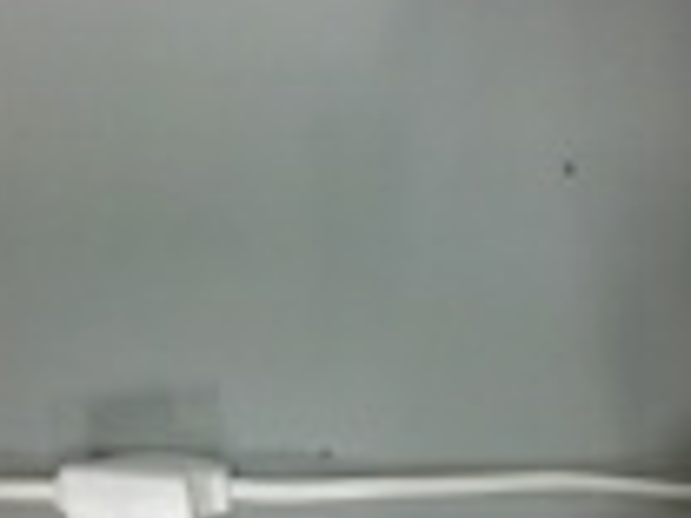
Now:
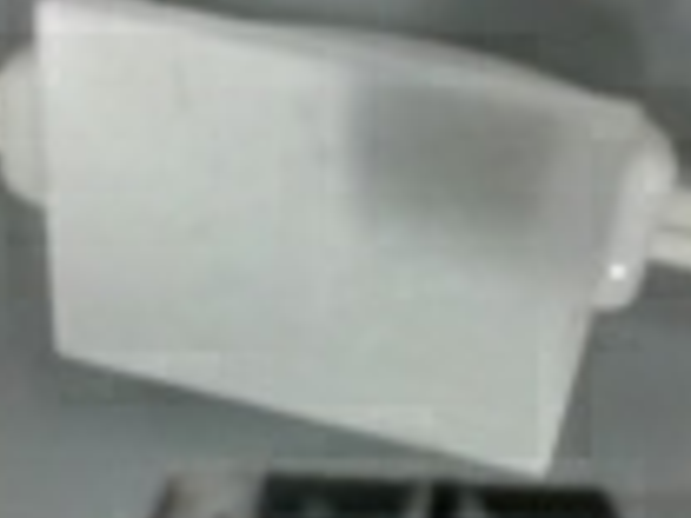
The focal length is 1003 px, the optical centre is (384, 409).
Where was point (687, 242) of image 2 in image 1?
[236, 493]
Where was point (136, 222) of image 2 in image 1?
[85, 514]
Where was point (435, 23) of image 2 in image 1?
[162, 447]
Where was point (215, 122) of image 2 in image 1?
[99, 490]
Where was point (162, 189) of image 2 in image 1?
[90, 506]
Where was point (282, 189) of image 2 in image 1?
[116, 502]
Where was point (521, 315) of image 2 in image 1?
out of view
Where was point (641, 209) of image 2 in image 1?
[216, 488]
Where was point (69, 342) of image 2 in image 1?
out of view
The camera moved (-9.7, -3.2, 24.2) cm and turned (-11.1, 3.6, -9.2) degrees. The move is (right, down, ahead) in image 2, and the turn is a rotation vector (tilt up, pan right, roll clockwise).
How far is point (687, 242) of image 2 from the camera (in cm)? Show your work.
Match in image 1: (236, 493)
Lens distortion: small
Corrected for the turn = (236, 493) rotated by (11.1, -3.6, 9.2) degrees = (174, 268)
Parallax in x = 174 - 687 = -513 px
Pixels from centre = 174 - 384 = -210 px
Depth = (focal length × move right - pixels from centre × move ahead) / parallax = (1003 × (-9.7) - (-210) × 24.2) / (-513) = (-9729.1 - (-5082)) / (-513) = -4647.1 / (-513) = 9.1 cm
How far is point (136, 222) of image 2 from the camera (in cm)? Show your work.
Match in image 1: (85, 514)
Lens distortion: small
Corrected for the turn = (85, 514) rotated by (11.1, -3.6, 9.2) degrees = (16, 264)
Parallax in x = 16 - 136 = -120 px
Pixels from centre = 16 - 384 = -368 px
Depth = (focal length × move right - pixels from centre × move ahead) / parallax = (1003 × (-9.7) - (-368) × 24.2) / (-120) = (-9729.1 - (-8905.6)) / (-120) = -823.5 / (-120) = 6.9 cm
